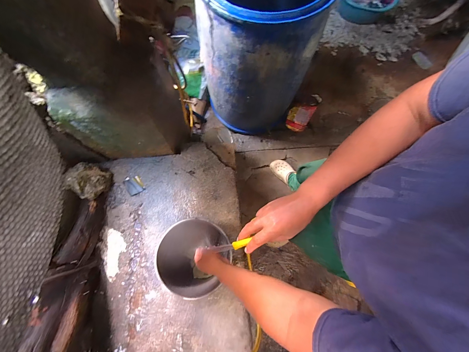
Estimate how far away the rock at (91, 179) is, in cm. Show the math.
Edges: (63, 181), (112, 181)
Physical size ≈ 19.3 cm
Size in the image = 112 − 63 = 49 px
Focal length ≈ 210 px
Depth = focal length × physical size ÷ size in the image = 210 × 19.3 ÷ 49 = 82.7 cm
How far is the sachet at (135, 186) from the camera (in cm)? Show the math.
Edges: (127, 176), (136, 195)
Physical size ≈ 8.6 cm
Size in the image = √((136 − 127)² + (195 − 176)²) = 21 px
Depth = focal length × physical size ÷ size in the image = 210 × 8.6 ÷ 21 = 86.0 cm
